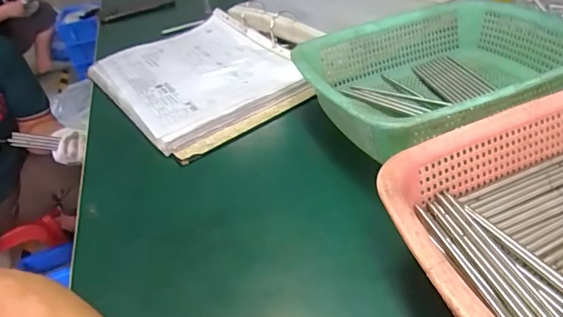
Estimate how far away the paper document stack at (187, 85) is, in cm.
61.7
